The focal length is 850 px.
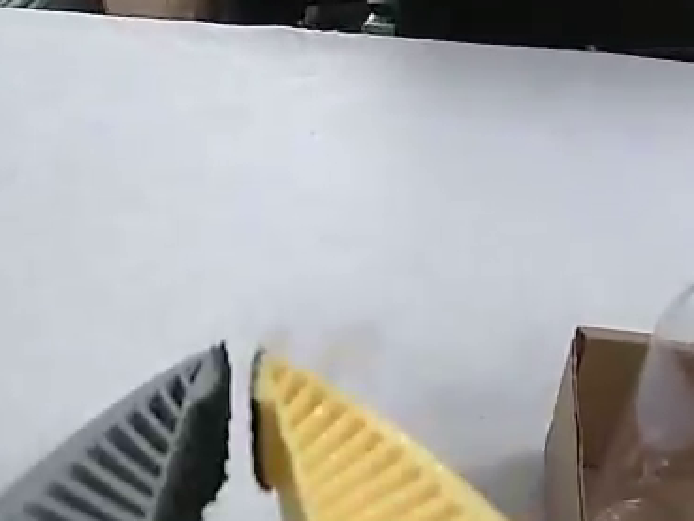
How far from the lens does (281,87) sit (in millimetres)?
360

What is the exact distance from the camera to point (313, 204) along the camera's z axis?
0.312 meters

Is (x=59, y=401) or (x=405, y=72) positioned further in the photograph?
(x=405, y=72)

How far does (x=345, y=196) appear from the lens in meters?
0.317

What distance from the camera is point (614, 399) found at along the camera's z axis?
0.220m

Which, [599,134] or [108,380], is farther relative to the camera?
[599,134]

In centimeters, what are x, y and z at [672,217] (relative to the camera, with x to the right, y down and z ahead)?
(12.2, -1.7, 33.2)

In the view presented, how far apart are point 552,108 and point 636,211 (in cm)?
6.3

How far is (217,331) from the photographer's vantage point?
0.272m

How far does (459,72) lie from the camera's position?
0.378m

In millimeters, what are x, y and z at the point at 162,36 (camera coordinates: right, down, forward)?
(-84, -102, 378)

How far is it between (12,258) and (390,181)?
14.0 centimetres

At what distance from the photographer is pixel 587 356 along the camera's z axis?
0.213 metres

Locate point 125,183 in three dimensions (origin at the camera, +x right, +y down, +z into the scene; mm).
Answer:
(-83, -28, 312)

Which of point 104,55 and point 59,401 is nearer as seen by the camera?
point 59,401

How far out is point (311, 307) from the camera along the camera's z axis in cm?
28.1

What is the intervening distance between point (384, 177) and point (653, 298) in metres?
0.102

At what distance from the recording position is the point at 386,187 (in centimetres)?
32.2

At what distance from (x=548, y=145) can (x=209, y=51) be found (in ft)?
0.499

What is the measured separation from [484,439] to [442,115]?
0.492 ft

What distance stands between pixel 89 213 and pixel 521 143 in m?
0.175
